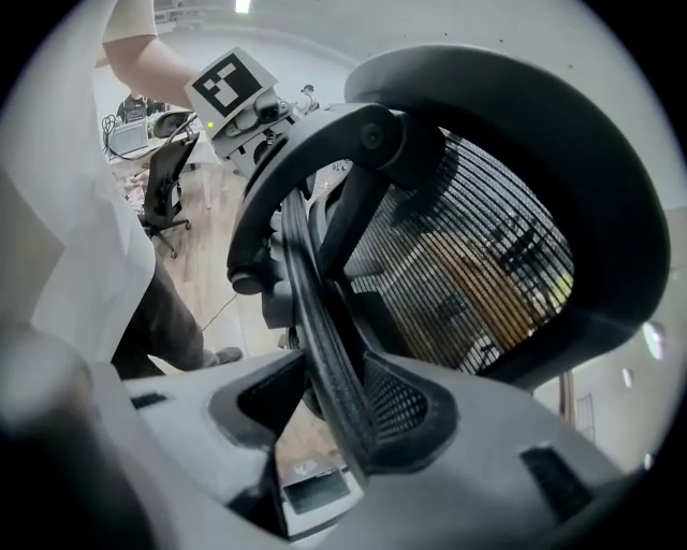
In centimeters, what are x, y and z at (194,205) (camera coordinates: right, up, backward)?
(-158.3, 75.8, -135.4)

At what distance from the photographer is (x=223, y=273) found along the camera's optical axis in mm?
1063

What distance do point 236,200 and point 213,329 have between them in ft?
4.975

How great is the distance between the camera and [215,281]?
99.9cm

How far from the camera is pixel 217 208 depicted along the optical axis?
1437mm

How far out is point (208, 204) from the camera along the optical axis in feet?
4.509

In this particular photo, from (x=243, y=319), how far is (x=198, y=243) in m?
0.833

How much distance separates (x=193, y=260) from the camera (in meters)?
1.019

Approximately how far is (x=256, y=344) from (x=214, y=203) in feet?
5.345

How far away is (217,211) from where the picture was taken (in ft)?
4.658

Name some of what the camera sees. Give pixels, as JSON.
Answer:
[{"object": "backrest", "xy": [482, 258]}]

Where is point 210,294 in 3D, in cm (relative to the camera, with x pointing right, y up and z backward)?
(-87.4, -14.2, -93.8)

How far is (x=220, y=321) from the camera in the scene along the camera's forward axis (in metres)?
0.868

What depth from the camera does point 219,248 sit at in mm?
1173
